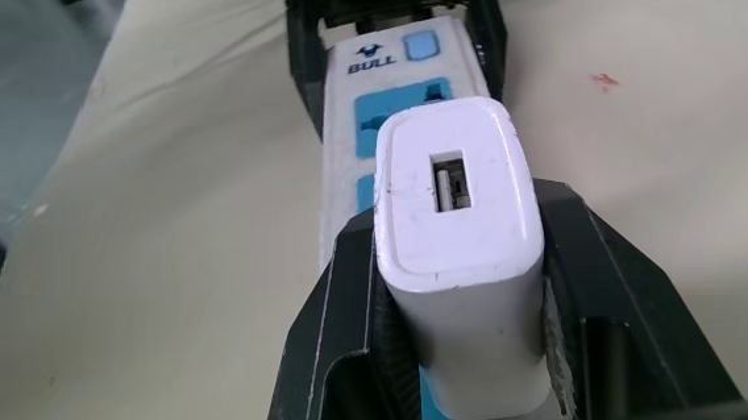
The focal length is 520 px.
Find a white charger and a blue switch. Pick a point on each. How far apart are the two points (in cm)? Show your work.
White charger: at (458, 223), depth ≈ 7.6 cm
Blue switch: at (423, 44), depth ≈ 19.5 cm
Gap across the image ≈ 5.9 cm
Depth gap = 19.5 - 7.6 = 11.9 cm
Total distance = √(gap across the image² + depth gap²) = √(5.9² + 11.9²) = 13.3 cm
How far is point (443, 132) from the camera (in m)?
0.090
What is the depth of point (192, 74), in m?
0.297
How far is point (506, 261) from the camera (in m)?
0.070
